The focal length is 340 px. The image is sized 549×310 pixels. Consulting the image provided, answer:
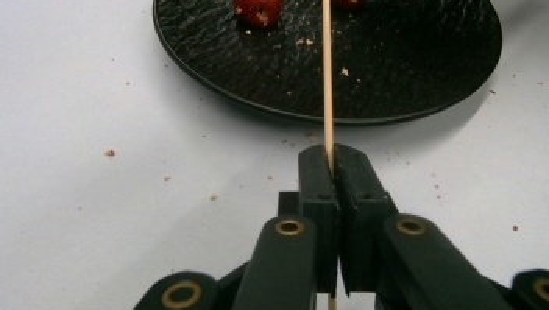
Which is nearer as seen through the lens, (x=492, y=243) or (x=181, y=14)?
(x=492, y=243)

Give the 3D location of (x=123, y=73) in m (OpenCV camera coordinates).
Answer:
(-0.085, -0.046, 0.197)

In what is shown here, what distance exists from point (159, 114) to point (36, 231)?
7.4 cm

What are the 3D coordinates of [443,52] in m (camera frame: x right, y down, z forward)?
(0.098, -0.060, 0.189)

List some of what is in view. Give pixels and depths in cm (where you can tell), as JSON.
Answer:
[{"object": "plate", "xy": [398, 61], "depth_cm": 18.9}, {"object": "thin wooden skewer", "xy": [325, 67]}]

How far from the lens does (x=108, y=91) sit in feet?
0.621

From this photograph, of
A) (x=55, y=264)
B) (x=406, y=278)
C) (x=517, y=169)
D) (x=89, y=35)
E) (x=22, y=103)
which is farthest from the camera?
(x=89, y=35)

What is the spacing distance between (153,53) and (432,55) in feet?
0.541

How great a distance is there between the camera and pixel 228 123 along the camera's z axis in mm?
176

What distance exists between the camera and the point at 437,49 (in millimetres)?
193

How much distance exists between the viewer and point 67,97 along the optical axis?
0.612 feet

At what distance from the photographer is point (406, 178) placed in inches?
6.22

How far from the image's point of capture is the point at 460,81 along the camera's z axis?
16.8 cm

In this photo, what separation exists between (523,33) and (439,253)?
24.4cm

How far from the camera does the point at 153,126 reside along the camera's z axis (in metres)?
0.175

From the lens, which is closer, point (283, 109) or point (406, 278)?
point (406, 278)

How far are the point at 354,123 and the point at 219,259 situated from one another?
3.19 inches

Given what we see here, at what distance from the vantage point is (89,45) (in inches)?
8.31
